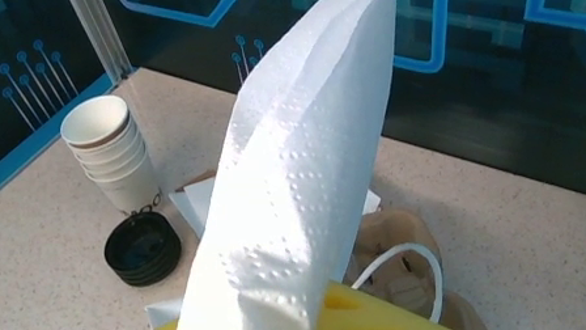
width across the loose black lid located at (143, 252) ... 0.09 metres
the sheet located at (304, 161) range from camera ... 0.07 metres
